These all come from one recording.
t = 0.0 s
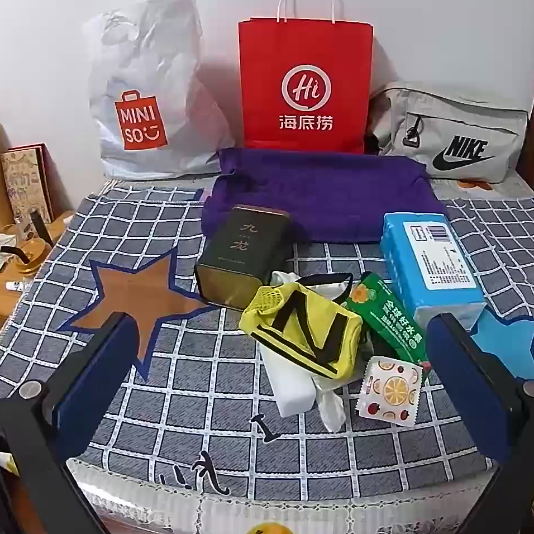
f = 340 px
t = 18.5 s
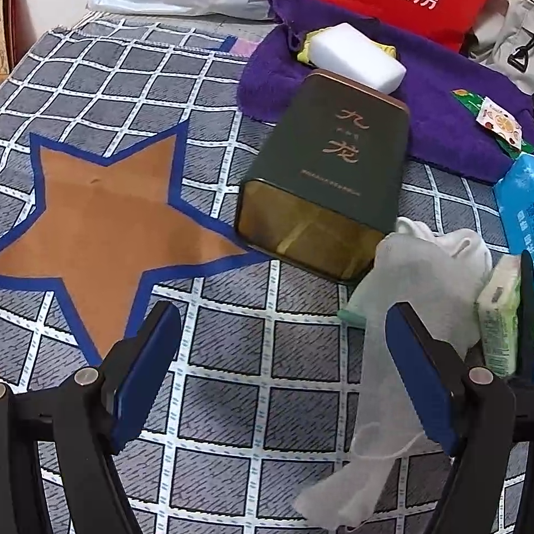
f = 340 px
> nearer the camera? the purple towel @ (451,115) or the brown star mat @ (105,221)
The brown star mat.
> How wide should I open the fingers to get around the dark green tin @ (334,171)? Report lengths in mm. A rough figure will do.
76 millimeters.
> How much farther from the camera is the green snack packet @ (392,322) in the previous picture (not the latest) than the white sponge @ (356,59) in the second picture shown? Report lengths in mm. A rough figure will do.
49 millimeters.
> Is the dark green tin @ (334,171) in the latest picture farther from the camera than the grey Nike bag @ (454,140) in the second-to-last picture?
No.
